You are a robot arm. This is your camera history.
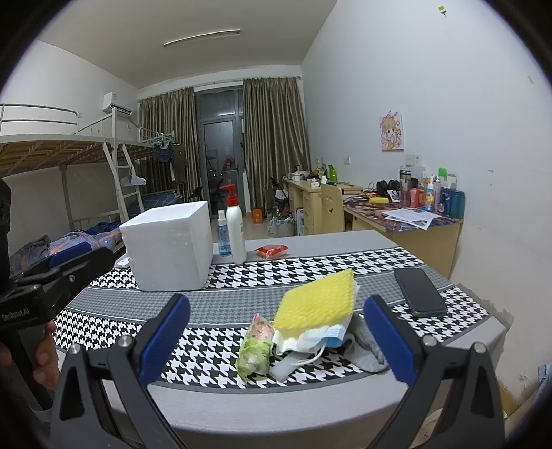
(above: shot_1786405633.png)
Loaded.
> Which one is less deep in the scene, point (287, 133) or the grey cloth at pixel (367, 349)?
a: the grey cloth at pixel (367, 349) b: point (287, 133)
a
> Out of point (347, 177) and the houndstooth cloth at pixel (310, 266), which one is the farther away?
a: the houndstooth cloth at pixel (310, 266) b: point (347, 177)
b
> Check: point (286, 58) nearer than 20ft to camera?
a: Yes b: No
a
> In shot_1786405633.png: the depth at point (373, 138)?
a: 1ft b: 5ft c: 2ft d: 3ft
b
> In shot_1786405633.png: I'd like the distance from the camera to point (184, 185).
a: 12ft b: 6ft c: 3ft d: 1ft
a
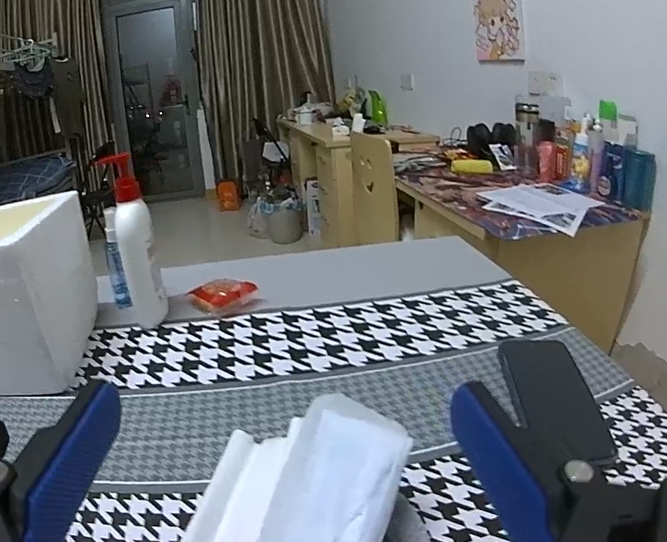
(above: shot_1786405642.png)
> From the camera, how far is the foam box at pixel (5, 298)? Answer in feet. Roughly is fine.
1ft.
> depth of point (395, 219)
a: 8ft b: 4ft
b
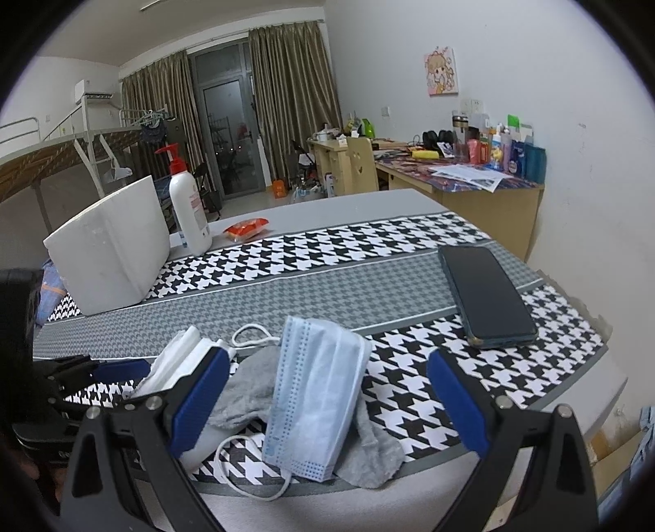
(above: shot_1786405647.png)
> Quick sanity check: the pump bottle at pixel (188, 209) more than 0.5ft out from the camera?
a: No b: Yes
b
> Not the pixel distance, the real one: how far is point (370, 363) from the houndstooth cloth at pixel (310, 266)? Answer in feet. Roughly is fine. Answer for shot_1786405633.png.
1ft.
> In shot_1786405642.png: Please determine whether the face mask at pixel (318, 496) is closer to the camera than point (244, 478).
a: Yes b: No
a
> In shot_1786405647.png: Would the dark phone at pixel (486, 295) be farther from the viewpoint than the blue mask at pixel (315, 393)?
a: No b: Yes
b
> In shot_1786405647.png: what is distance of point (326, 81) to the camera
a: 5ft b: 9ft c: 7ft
b
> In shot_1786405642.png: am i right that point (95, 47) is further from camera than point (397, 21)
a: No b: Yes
b
